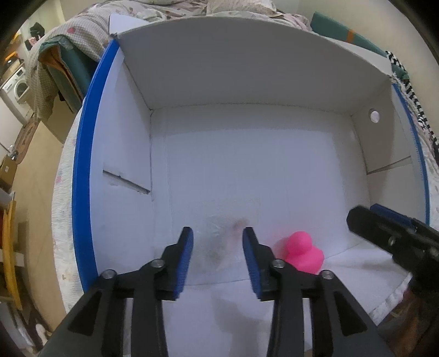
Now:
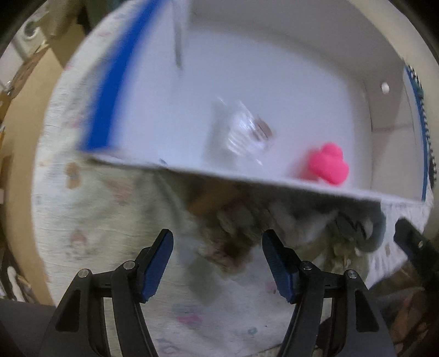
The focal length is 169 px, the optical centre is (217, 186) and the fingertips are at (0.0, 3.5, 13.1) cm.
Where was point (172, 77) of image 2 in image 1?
[142, 212]
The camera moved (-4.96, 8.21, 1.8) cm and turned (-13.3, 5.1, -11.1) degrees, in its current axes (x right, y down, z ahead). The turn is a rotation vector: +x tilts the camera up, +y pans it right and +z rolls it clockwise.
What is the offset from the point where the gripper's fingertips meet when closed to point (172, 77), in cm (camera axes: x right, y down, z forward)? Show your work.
Same point in image 1: (142, 212)
Lens distortion: too large to triangulate
Depth ≈ 14.1 cm
Right of the camera ≈ -4.5 cm
Down from the camera ≈ -11.1 cm
From the fingertips = (right, down, depth) - fingertips = (-4.5, -11.1, 14.1) - (0.0, 3.5, 13.1) = (-4.5, -14.6, 1.0) cm
Between the fingers? no
